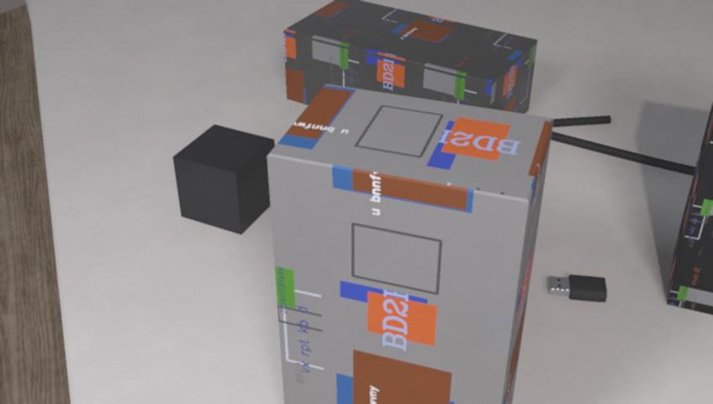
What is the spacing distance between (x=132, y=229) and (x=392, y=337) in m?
0.27

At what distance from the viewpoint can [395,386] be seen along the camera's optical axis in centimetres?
36.9

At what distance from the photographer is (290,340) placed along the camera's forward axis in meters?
0.38

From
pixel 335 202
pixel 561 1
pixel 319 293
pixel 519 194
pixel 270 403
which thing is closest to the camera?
pixel 519 194

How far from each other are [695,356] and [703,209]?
81mm

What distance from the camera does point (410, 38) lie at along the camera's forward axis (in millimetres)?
669

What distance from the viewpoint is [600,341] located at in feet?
1.57

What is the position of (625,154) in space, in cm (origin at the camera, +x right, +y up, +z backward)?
(20.0, 3.5, -63.5)

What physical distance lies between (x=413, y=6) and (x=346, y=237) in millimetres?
607

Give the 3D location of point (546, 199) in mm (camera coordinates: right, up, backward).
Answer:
(133, 2, -595)

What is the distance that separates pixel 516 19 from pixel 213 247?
458 mm

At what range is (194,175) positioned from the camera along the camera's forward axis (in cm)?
55.1

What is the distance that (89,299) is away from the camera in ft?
1.67

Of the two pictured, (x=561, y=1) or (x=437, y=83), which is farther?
(x=561, y=1)

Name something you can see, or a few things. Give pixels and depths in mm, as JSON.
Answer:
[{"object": "cube", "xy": [224, 178], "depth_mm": 540}]

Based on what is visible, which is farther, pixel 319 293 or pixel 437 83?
pixel 437 83

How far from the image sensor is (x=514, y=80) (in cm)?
64.7

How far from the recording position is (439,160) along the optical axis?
31.9 cm
